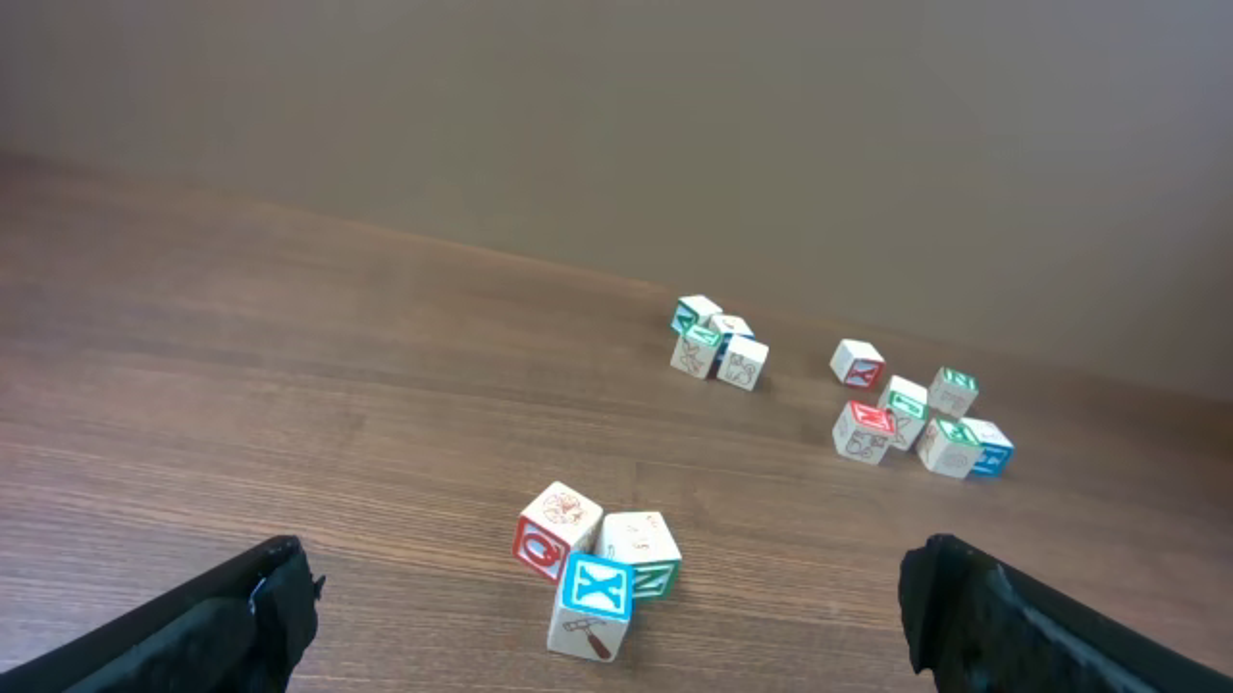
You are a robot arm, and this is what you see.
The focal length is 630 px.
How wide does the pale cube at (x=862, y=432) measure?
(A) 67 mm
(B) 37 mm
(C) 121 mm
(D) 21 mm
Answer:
B
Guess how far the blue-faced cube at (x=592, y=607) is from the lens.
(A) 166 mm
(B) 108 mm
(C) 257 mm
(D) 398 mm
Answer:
C
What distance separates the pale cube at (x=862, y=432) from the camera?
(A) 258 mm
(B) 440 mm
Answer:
B
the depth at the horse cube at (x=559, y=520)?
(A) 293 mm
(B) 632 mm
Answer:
A
